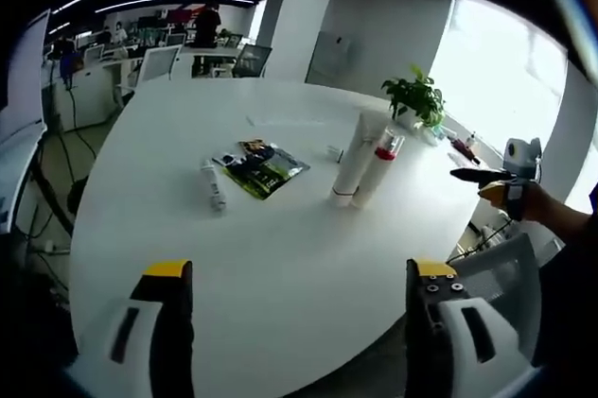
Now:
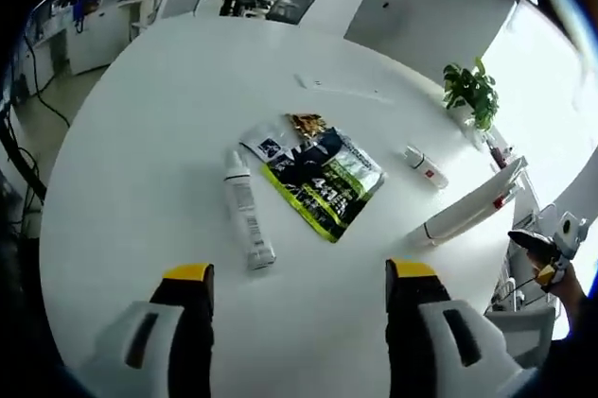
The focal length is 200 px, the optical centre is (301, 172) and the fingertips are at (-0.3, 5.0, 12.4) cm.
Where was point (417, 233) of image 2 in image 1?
[330, 194]
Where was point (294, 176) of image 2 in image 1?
[241, 171]
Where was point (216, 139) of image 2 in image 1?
[193, 155]
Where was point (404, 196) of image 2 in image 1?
[323, 177]
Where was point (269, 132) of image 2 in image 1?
[227, 152]
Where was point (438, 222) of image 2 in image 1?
[338, 179]
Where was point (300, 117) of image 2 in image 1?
[248, 142]
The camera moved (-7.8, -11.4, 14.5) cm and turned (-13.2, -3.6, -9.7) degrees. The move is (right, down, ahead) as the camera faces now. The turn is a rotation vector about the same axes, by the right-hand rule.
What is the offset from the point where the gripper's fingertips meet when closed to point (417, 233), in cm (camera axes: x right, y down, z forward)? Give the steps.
In image 1: (330, 194)
Lens distortion: too large to triangulate
Estimated depth ≈ 22.4 cm
Right of the camera ≈ 15.3 cm
Down from the camera ≈ 8.1 cm
Offset = (right, down, depth) - fingertips = (15.3, 8.1, 22.4) - (-0.3, 5.0, 12.4) = (15.6, 3.1, 10.0) cm
If I closed now, would that point be between the fingertips? no
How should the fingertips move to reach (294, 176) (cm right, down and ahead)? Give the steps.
In image 1: (241, 171)
Lens distortion: small
Without the rotation = (241, 171) rotated by (13.2, 3.6, 9.7) degrees = (258, 115)
Parallax in y = 115 - 176 = -61 px
Pixels from centre = 115 - 172 = -57 px
Depth = (focal length · move down - pixels from centre · move ahead) / parallax = (200 · (-11.4) - (-57) · 14.5) / (-61) = (-2280 - (-826.5)) / (-61) = -1453.5 / (-61) = 23.8 cm
Right of the camera = (x - centre x) · depth / focal length = (294 - 301) · 23.8 / 200 = -0.8 cm
Down from the camera = (y - centre y) · depth / focal length = (176 - 172) · 23.8 / 200 = 0.5 cm
Offset = (right, down, depth) - fingertips = (-0.8, 0.5, 23.8) - (-0.3, 5.0, 12.4) = (-0.5, -4.5, 11.4) cm
If I closed now, would that point be between the fingertips? no
